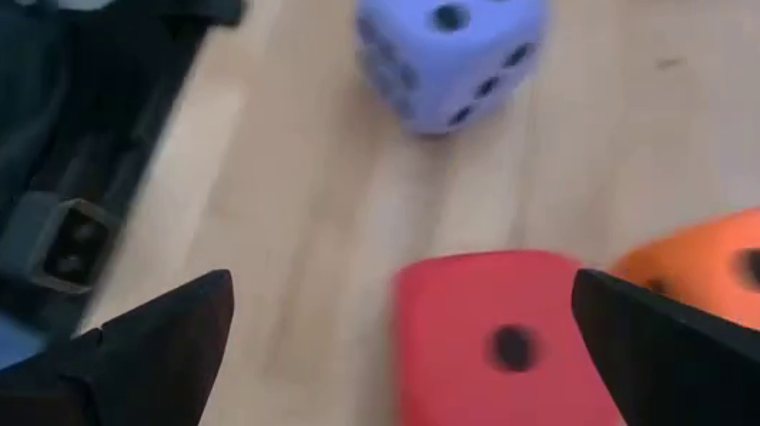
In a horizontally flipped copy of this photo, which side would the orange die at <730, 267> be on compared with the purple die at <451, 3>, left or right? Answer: left
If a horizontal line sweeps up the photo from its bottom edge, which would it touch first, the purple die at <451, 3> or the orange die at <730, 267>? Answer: the orange die
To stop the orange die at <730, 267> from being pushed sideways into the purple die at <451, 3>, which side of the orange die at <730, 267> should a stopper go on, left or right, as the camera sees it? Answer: left
